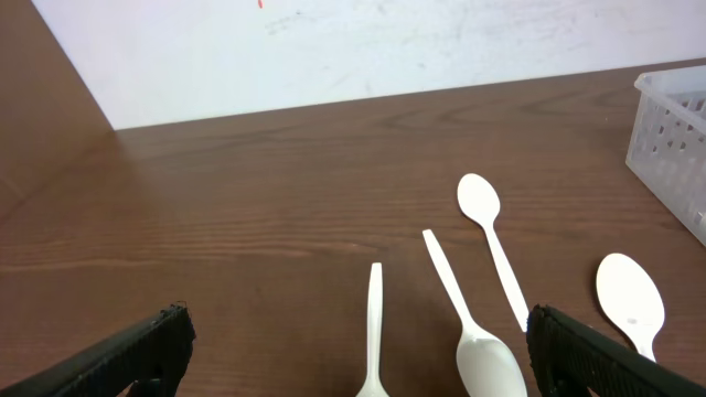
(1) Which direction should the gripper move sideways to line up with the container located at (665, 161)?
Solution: Right.
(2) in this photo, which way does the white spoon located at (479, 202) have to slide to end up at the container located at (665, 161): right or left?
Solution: Right.
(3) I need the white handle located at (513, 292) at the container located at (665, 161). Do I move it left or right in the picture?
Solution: Right.
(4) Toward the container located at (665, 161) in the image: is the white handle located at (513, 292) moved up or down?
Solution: Up.
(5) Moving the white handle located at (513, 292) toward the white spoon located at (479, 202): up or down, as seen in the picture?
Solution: Up.
